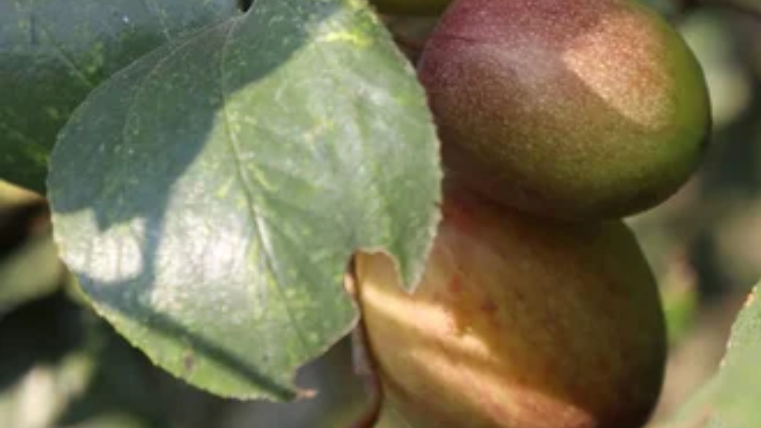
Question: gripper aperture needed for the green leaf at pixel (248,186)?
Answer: 0.042 m wide.

